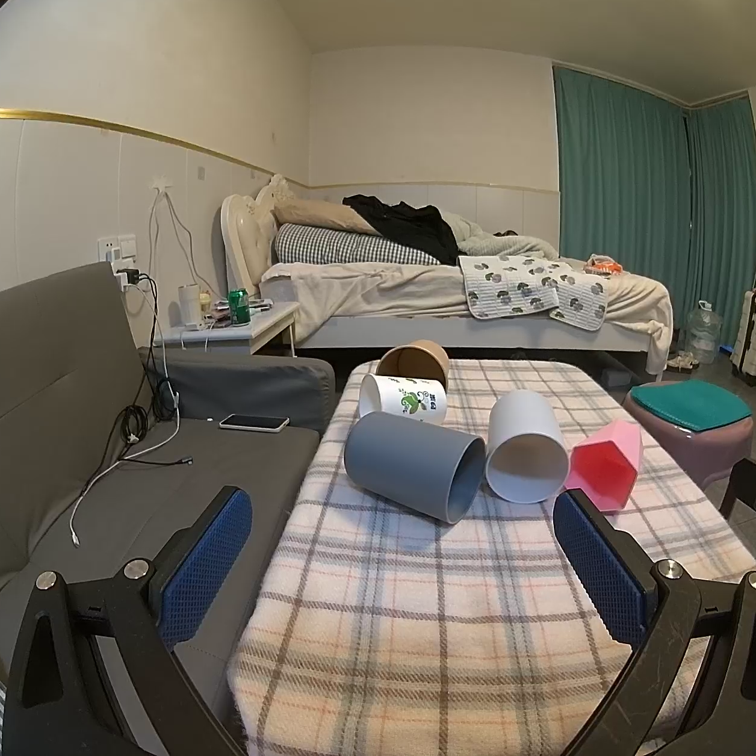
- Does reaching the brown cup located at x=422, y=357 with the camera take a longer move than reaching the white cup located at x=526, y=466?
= yes
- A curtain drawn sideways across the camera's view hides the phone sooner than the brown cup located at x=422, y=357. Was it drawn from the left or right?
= left
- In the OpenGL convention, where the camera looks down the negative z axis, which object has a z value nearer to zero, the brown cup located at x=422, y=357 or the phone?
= the brown cup
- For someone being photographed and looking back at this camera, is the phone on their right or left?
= right
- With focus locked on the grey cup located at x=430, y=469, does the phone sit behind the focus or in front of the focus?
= behind the focus
